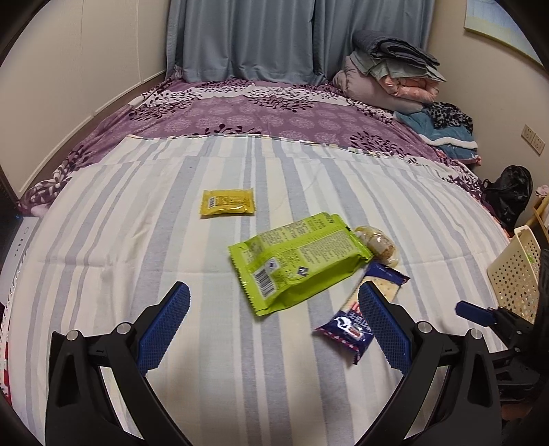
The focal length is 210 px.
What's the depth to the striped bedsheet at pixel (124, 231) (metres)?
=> It's roughly 0.244m from the lens.
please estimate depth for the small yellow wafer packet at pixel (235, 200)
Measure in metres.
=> It's about 0.287m away.
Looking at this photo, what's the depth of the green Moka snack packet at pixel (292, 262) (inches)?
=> It's about 7.7in away.
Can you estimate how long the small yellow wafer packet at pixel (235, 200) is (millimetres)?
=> Estimated 74mm.
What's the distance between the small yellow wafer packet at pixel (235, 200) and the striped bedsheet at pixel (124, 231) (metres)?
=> Around 0.168m.
